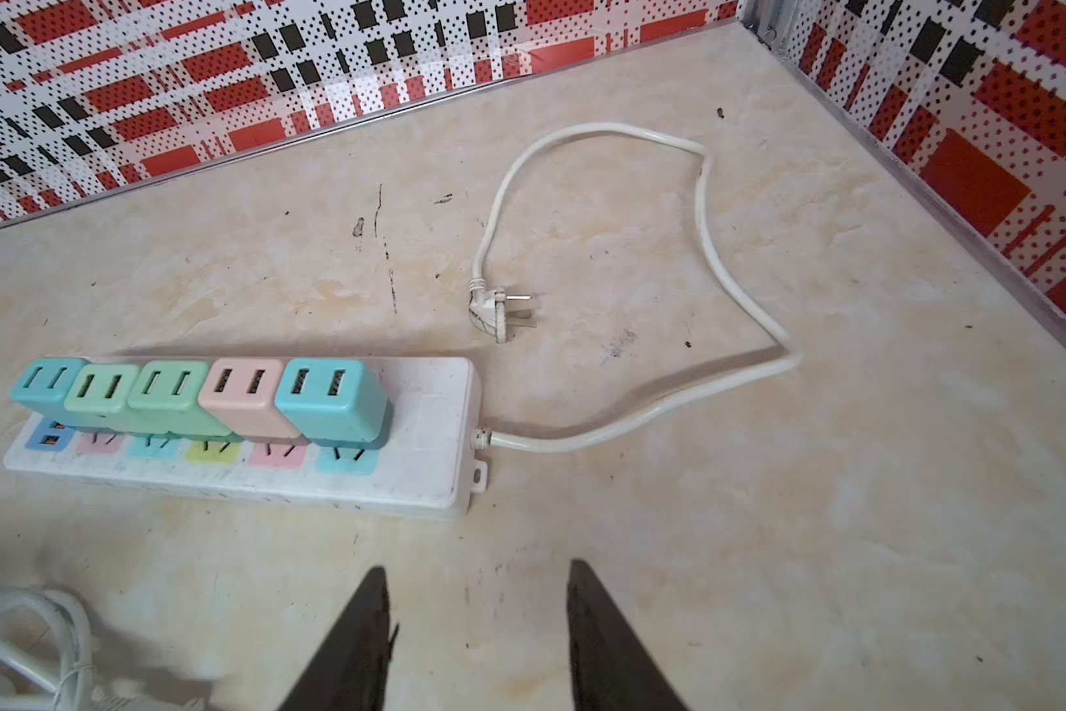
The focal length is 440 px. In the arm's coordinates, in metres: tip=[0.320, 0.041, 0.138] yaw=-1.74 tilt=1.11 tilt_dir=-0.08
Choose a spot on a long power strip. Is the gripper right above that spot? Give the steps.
Long power strip: at (418, 478)
Spot straight below the gripper: (524, 641)
Gap right in the image: about -0.043 m
Gap up in the image: about 0.061 m
Image right, in the arm's axes = (cos(yaw), sin(yaw)) = (cos(-1.74), sin(-1.74)) = (-0.168, -0.986)
Image up, in the arm's axes = (-sin(yaw), cos(yaw)) = (0.986, -0.168)
Move = gap right * image right + gap up * image up = -0.043 * (-0.168, -0.986) + 0.061 * (0.986, -0.168) = (0.067, 0.032) m
New position = tip + move = (0.320, 0.041) + (0.067, 0.032) = (0.387, 0.073) m
Distance to move = sqrt(0.067^2 + 0.032^2) = 0.074 m
Lined up (within 0.02 m)? 0.074 >= 0.02, so no
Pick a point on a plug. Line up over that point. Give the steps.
Plug: at (492, 316)
Spot straight below the gripper: (524, 641)
Gap right in the image: about -0.002 m
Gap up in the image: about 0.151 m
Image right, in the arm's axes = (cos(yaw), sin(yaw)) = (cos(-1.74), sin(-1.74)) = (-0.168, -0.986)
Image up, in the arm's axes = (-sin(yaw), cos(yaw)) = (0.986, -0.168)
Move = gap right * image right + gap up * image up = -0.002 * (-0.168, -0.986) + 0.151 * (0.986, -0.168) = (0.149, -0.023) m
New position = tip + move = (0.320, 0.041) + (0.149, -0.023) = (0.469, 0.018) m
Distance to move = sqrt(0.149^2 + (-0.023)^2) = 0.151 m
Lined up already (within 0.02 m)? 0.151 >= 0.02, so no
